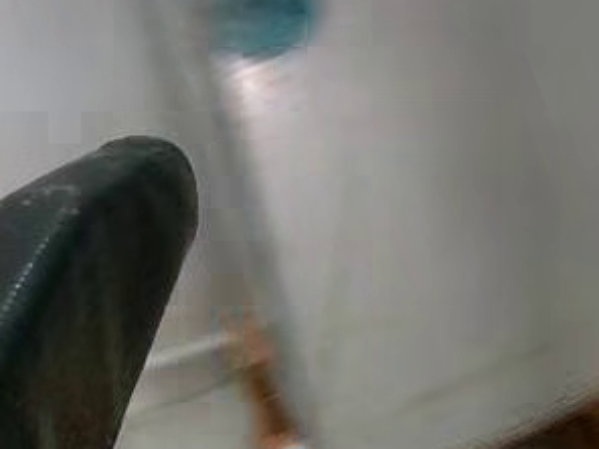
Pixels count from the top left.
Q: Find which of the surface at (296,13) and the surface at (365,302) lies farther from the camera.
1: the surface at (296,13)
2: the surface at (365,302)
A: 2
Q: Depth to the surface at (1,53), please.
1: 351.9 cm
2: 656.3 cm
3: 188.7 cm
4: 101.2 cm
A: 4
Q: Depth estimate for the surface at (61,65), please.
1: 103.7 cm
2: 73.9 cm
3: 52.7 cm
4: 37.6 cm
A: 1
